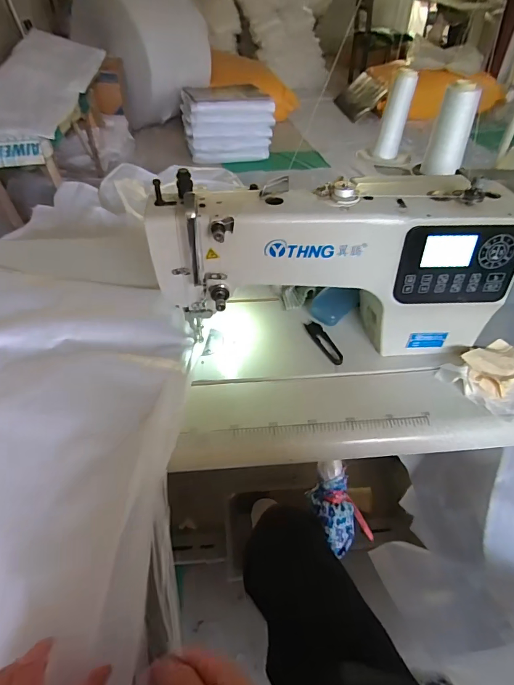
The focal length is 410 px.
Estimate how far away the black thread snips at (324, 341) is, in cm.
63.6
